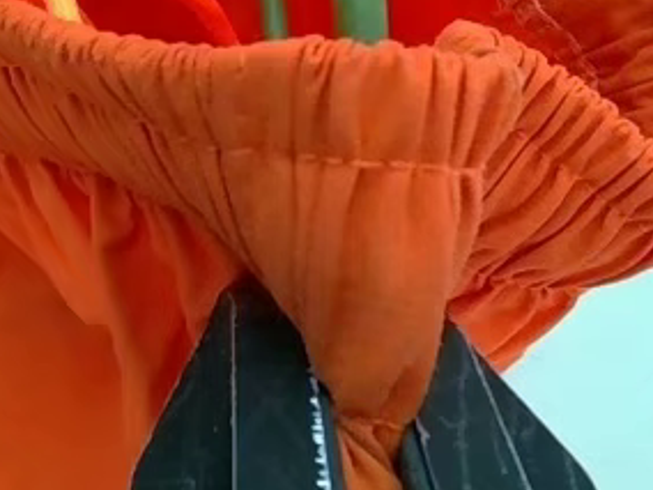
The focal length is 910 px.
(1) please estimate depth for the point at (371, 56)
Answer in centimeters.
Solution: 6.1
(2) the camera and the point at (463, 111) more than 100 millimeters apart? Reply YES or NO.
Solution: NO.
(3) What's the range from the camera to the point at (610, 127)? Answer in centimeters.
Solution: 8.4
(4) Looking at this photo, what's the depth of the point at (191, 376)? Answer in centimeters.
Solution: 6.8
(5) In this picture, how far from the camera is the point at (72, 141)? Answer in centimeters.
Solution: 8.5
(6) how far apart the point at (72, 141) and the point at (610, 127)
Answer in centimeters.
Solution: 5.0
